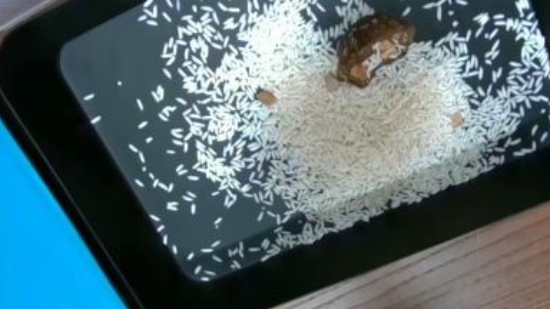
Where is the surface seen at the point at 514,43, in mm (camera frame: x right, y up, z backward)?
(130, 60, -246)

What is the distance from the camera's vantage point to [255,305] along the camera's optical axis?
27.3 cm

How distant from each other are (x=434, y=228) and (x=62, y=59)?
229 millimetres

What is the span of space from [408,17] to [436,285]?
168 mm

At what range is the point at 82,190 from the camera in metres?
0.256

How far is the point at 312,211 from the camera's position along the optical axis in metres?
0.282

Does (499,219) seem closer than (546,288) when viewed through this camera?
Yes

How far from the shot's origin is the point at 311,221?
11.18 inches

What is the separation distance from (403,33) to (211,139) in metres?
0.121

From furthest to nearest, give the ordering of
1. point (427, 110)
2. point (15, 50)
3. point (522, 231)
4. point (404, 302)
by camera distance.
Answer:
point (404, 302) → point (522, 231) → point (427, 110) → point (15, 50)

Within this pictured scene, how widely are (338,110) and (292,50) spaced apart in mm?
42

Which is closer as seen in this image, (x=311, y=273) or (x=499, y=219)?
(x=499, y=219)

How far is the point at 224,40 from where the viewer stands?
0.838 ft

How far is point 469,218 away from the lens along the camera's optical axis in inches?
10.02

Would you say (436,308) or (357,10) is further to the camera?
(436,308)

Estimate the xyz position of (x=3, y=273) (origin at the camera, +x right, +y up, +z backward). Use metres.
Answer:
(-0.177, -0.078, -0.310)

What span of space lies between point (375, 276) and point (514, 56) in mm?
155

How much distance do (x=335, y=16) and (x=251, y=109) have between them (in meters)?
0.068

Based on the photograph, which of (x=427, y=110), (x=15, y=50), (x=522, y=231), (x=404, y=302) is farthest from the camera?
(x=404, y=302)

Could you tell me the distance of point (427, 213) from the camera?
0.886 ft

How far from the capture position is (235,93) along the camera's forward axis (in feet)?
0.864

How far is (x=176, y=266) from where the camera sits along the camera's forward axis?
0.299m

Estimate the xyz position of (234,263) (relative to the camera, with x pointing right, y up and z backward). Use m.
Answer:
(-0.025, -0.070, -0.298)
